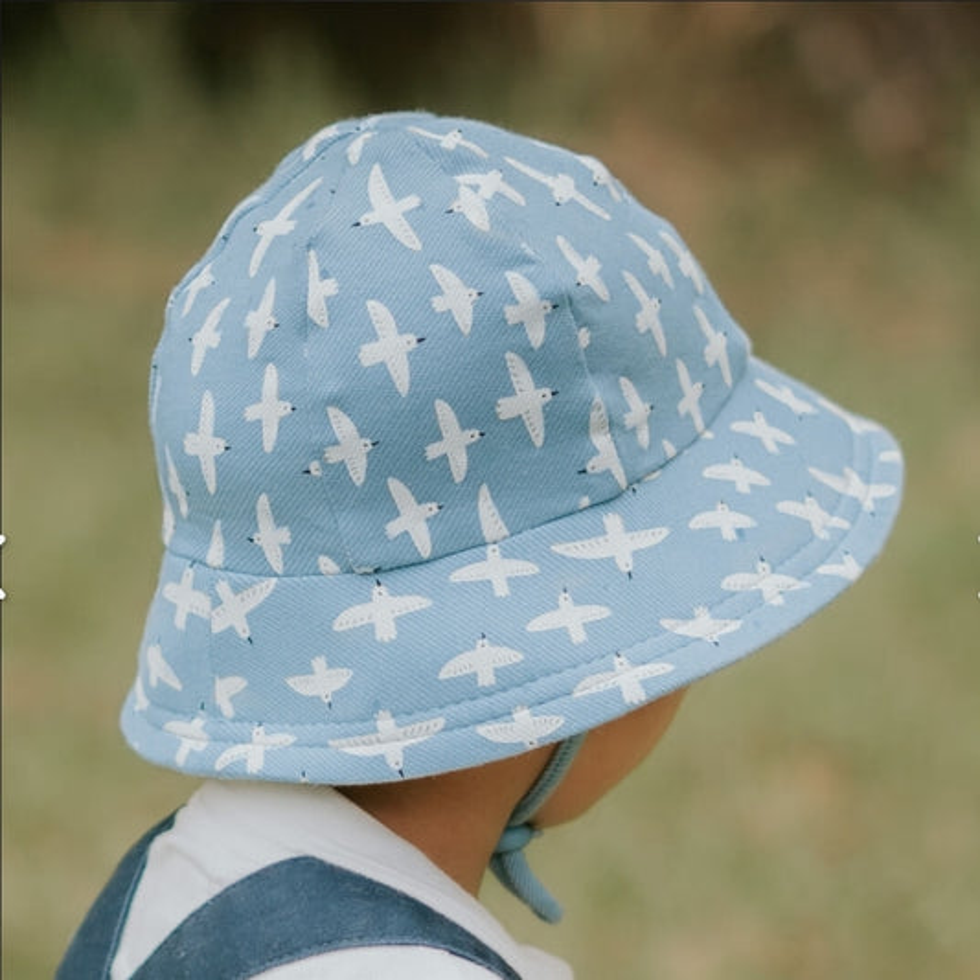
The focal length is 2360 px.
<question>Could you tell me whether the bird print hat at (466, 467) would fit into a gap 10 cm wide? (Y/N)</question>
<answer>N</answer>
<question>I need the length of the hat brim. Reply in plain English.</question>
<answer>The longest measurement of the hat brim is around 25.5 cm.</answer>
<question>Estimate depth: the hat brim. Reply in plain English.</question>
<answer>In this image, the depth of the hat brim is roughly 73.0 cm.</answer>
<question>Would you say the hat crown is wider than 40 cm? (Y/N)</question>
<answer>N</answer>
